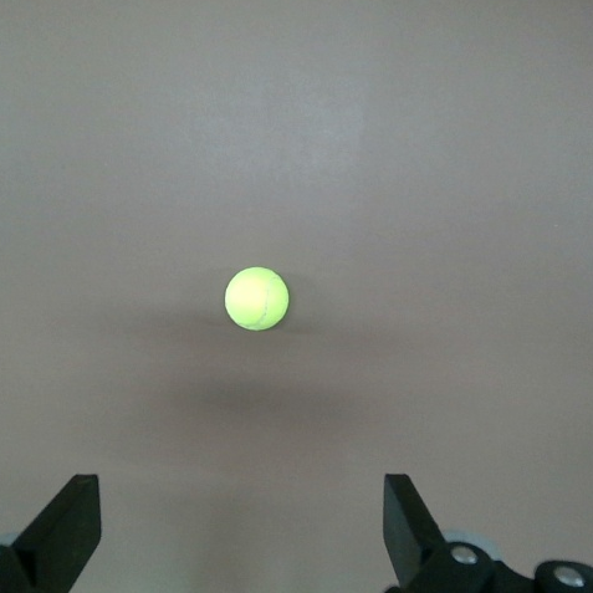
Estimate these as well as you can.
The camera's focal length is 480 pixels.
Question: how far away is the tennis ball from the camera in this shot
(in cm)
Answer: ~48.8 centimetres

Question: If the jaws kept going straight ahead, would they pass within 2 centimetres of the tennis ball? Yes or no?
Answer: no

